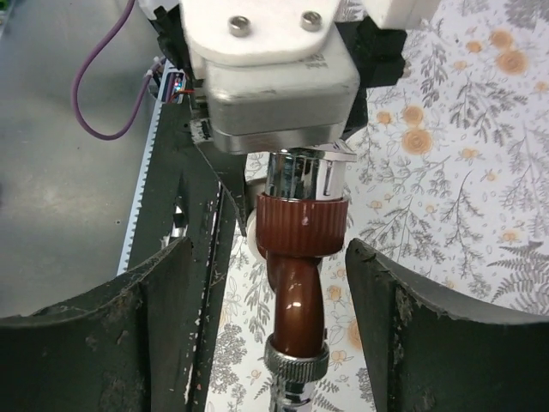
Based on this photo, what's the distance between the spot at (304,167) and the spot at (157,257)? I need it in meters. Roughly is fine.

0.06

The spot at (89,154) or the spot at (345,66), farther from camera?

spot at (89,154)

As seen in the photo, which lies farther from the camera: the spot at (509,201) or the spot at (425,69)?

spot at (425,69)

